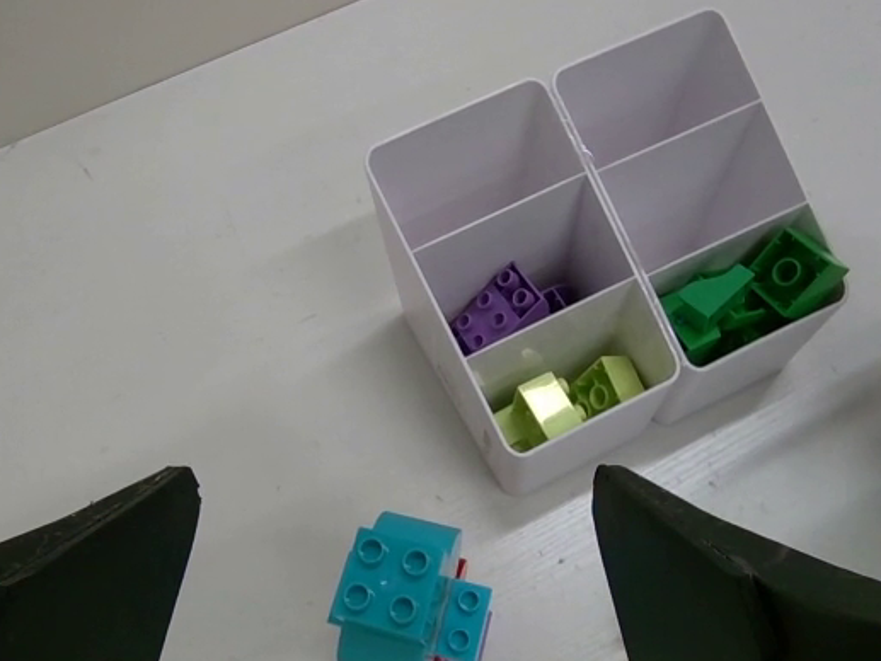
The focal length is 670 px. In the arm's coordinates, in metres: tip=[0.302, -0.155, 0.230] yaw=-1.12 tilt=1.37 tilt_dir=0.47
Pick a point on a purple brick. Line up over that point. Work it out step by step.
Purple brick: at (510, 304)
Going straight down, the gripper lands at: (424, 572)
Gap right in the picture ≈ 0.041 m
Gap up in the picture ≈ 0.152 m
Picture right, in the arm's axes = (cos(yaw), sin(yaw)) = (cos(-1.12), sin(-1.12)) = (0.436, -0.900)
Picture up, in the arm's axes = (-sin(yaw), cos(yaw)) = (0.900, 0.436)
Move = gap right · picture right + gap up · picture up = 0.041 · (0.436, -0.900) + 0.152 · (0.900, 0.436) = (0.155, 0.029) m
Goal = tip + move = (0.302, -0.155) + (0.155, 0.029) = (0.457, -0.126) m
Length of the move = √(0.155² + 0.029²) = 0.158 m
Lined up before moving (within 0.02 m)? 0.158 ≥ 0.02, so no
